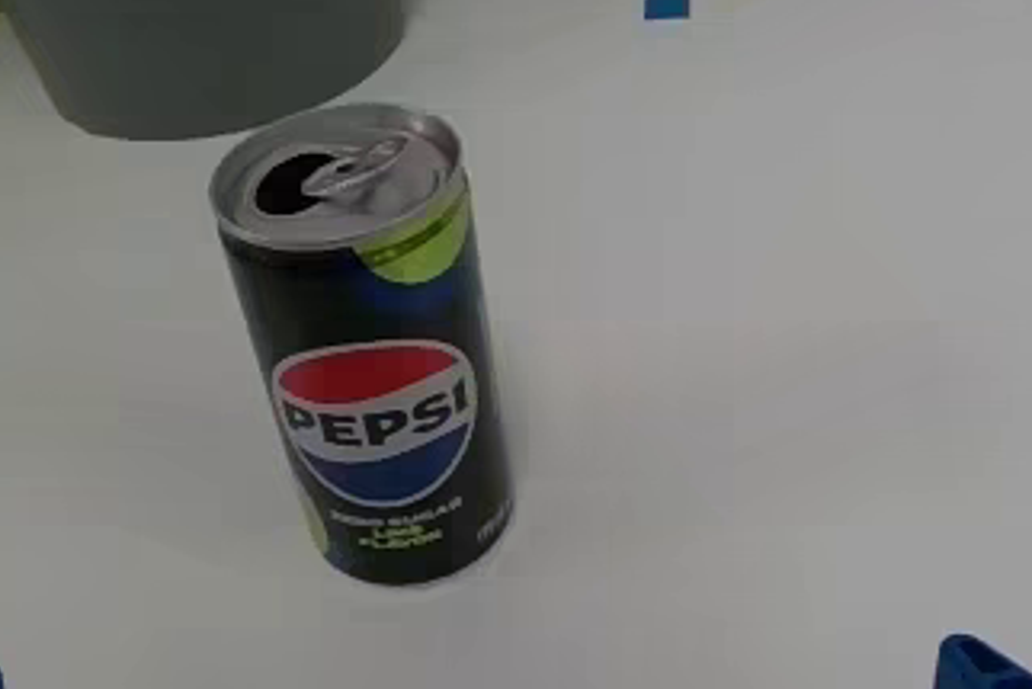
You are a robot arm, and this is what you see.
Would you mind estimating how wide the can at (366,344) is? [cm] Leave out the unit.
4.9
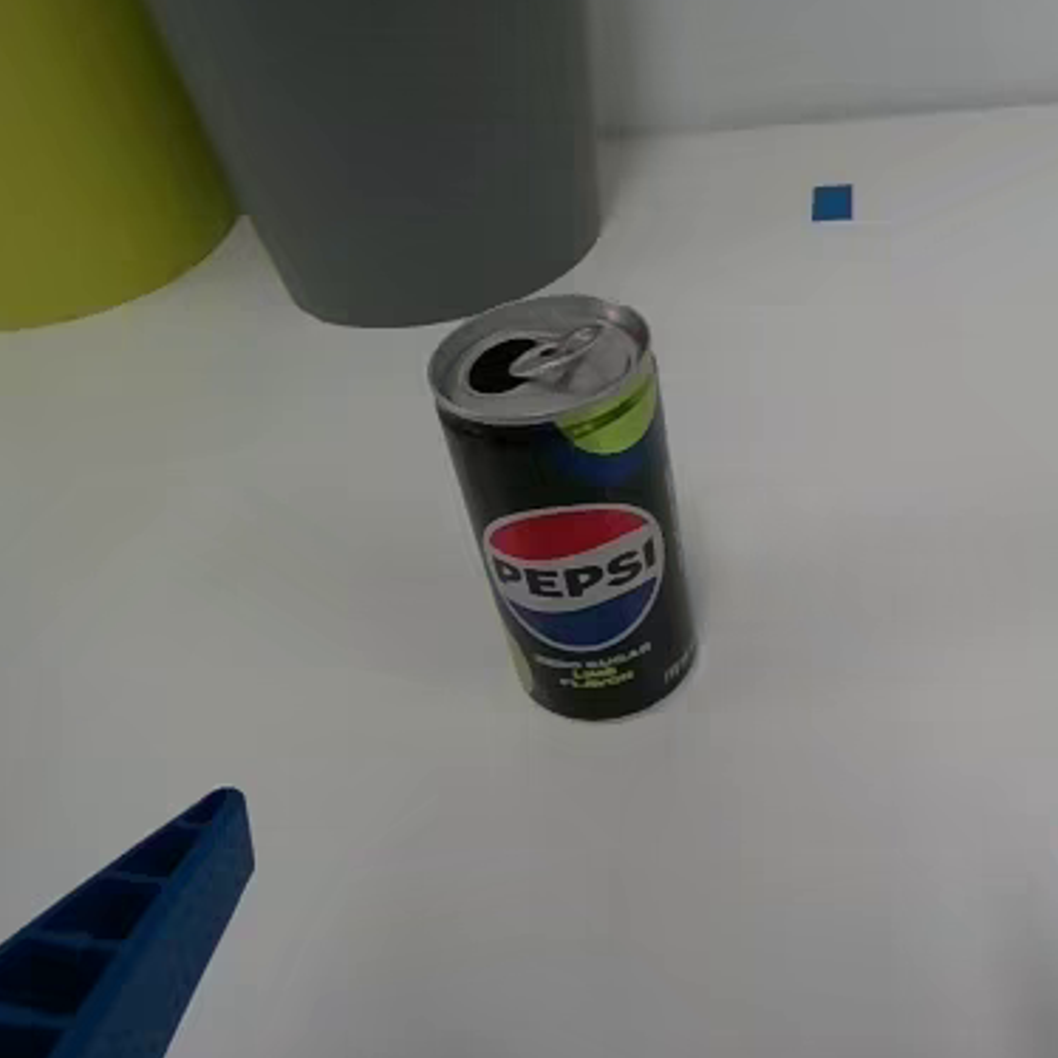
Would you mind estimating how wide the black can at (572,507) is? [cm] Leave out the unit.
4.8
